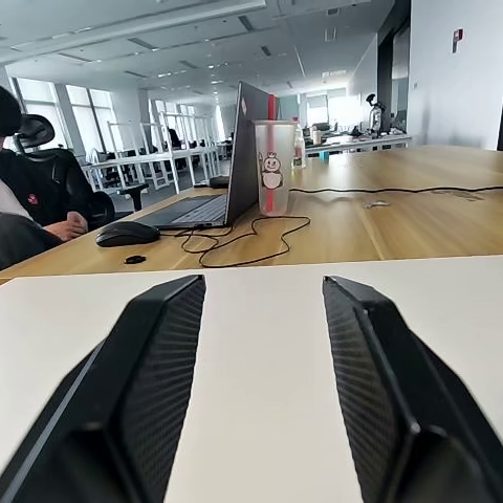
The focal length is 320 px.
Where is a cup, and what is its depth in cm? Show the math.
Location: (272, 167)
Opposite edges: (275, 121), (275, 215)
Size in the image = 215 - 121 = 94 px
Physical size ~ 16.4 cm
Distance = focal length * physical size / size in the image = 320 * 16.4 / 94 = 55.8 cm
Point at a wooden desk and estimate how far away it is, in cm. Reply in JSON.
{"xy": [438, 219], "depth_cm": 48.0}
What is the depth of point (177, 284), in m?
0.084
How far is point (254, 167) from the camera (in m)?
0.619
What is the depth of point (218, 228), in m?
0.590
